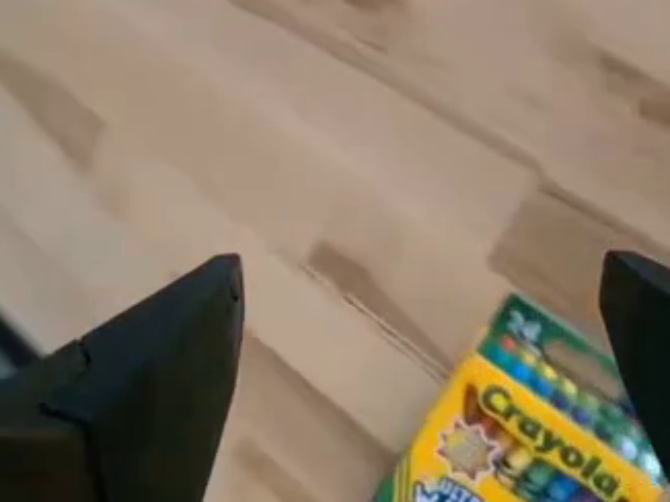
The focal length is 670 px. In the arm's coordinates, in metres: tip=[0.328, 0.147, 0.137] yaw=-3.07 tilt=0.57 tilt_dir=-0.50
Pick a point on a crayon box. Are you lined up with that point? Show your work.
Crayon box: pixel (551, 457)
Spot straight below the gripper: (594, 199)
Offset right in the image ≈ -0.006 m
Offset up in the image ≈ -0.084 m
Image right, in the arm's axes = (cos(yaw), sin(yaw)) = (cos(-3.07), sin(-3.07)) = (-0.997, -0.072)
Image up, in the arm's axes = (-sin(yaw), cos(yaw)) = (0.072, -0.997)
Move = offset right × image right + offset up × image up = -0.006 × (-0.997, -0.072) + (-0.084) × (0.072, -0.997) = (0.000, 0.084) m
Target = tip + move = (0.328, 0.147) + (0.000, 0.084) = (0.328, 0.231) m
Distance to move = √(0.000² + 0.084²) = 0.084 m
Lined up (within 0.02 m)? 0.084 ≥ 0.02, so no
